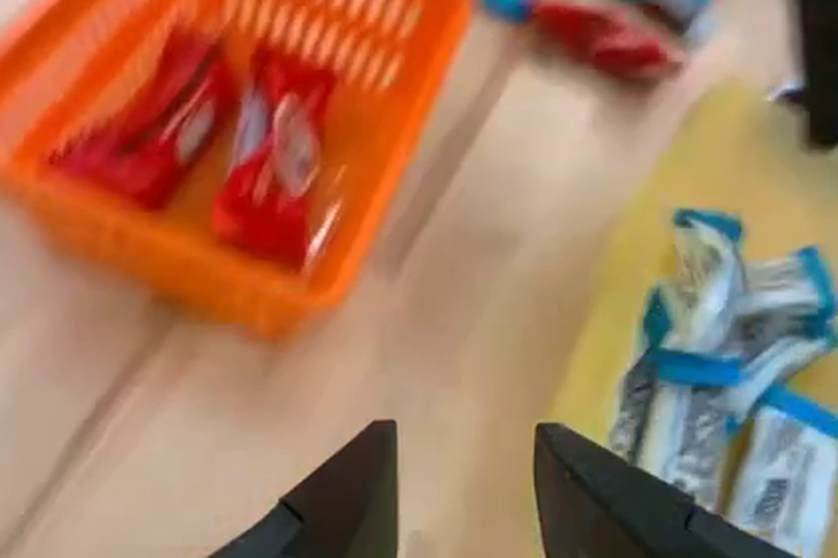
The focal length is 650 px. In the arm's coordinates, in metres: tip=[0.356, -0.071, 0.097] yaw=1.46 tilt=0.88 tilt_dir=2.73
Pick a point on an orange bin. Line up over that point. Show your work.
Orange bin: at (209, 136)
Spot straight below the gripper: (333, 549)
Gap right in the picture ≈ -0.057 m
Gap up in the picture ≈ 0.138 m
Picture right, in the arm's axes = (cos(yaw), sin(yaw)) = (cos(1.46), sin(1.46)) = (0.111, 0.994)
Picture up, in the arm's axes = (-sin(yaw), cos(yaw)) = (-0.994, 0.111)
Move = gap right × picture right + gap up × picture up = -0.057 × (0.111, 0.994) + 0.138 × (-0.994, 0.111) = (-0.143, -0.041) m
Target = tip + move = (0.356, -0.071) + (-0.143, -0.041) = (0.213, -0.112) m
Distance to move = √((-0.143)² + (-0.041)²) = 0.149 m
Already lined up (within 0.02 m)? 0.149 ≥ 0.02, so no
